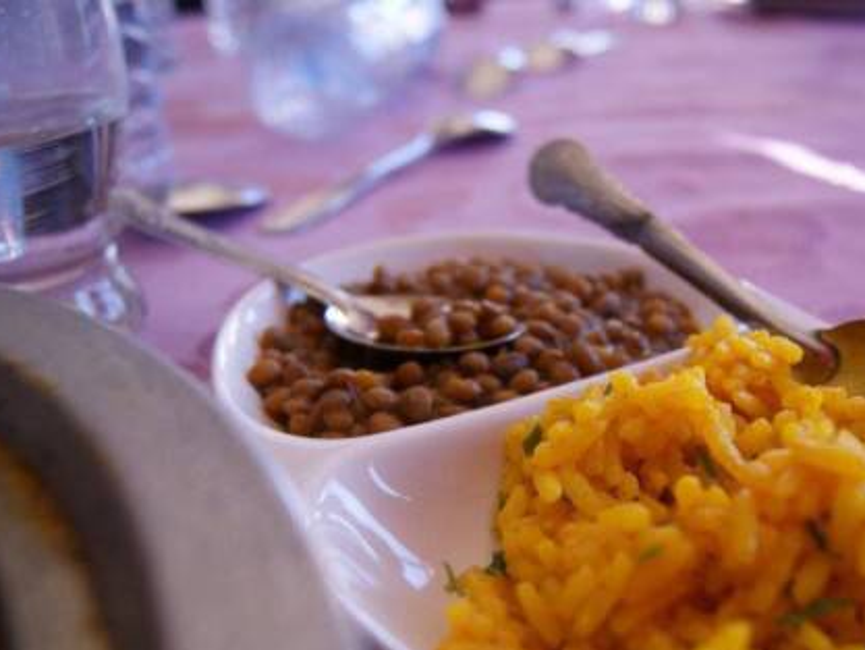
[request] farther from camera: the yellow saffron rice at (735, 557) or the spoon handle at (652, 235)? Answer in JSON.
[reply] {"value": "spoon handle"}
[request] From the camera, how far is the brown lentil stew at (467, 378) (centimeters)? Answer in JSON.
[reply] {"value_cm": 34.1}
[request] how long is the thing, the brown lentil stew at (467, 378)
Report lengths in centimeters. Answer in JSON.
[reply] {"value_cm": 12.0}
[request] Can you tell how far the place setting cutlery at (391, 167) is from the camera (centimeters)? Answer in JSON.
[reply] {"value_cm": 49.1}
